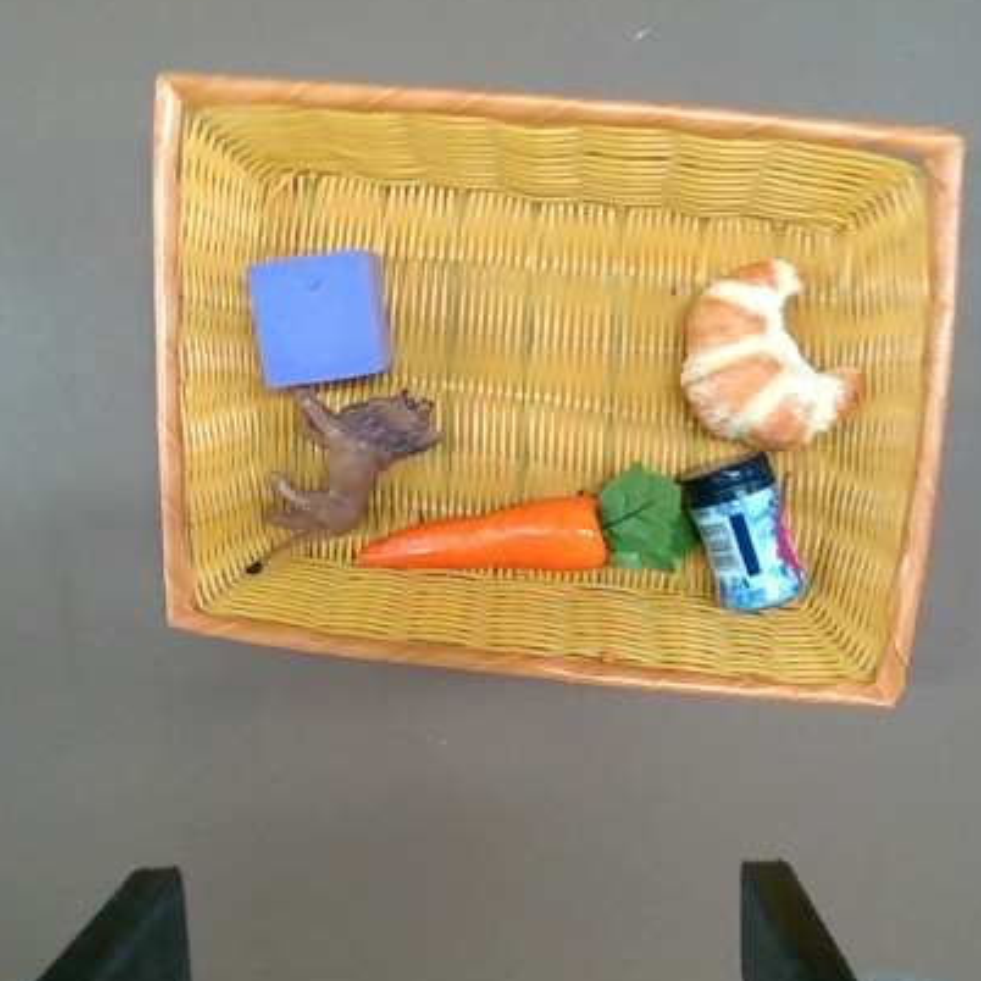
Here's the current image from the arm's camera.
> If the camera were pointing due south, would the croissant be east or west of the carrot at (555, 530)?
West
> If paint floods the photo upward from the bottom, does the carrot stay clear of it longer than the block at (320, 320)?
No
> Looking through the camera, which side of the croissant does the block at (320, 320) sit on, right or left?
Left
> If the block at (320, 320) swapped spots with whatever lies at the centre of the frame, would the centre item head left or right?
Left
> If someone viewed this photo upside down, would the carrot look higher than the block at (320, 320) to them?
Yes
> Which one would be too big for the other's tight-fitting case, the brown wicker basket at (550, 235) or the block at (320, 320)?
The brown wicker basket
